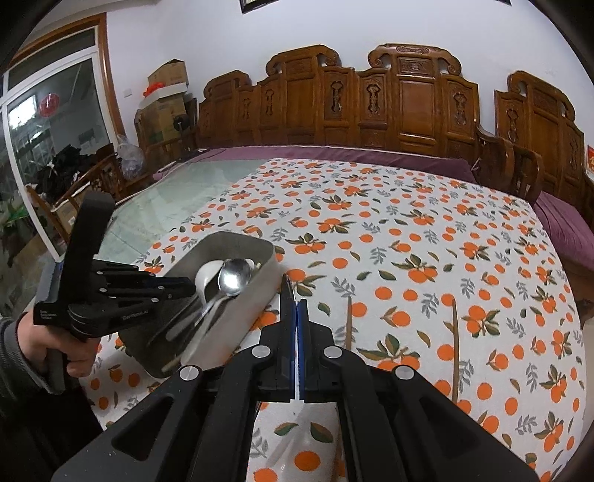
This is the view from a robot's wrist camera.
Question: Compared with the orange-print tablecloth near (x=371, y=208), is the surface at (x=210, y=432) closer to the camera? Yes or no?
Answer: yes

Question: The surface at (x=289, y=235) is further than the surface at (x=139, y=275) by how much? Roughly is fine.
Answer: 7 inches, approximately.

Question: From the camera, how far is the surface at (x=275, y=225)? Roughly is fine.
Answer: Estimated at 16 inches.

Question: Estimate the distance between the camera and the surface at (x=138, y=280). Roughly is fine.
Answer: Somewhere near 8 inches.

Question: Tell me the distance between the camera and the surface at (x=427, y=140). Roughly is fine.
Answer: It's roughly 37 inches from the lens.

Question: What is the distance between the camera and the surface at (x=456, y=229)? Roughly is fine.
Answer: Depth: 13 inches.

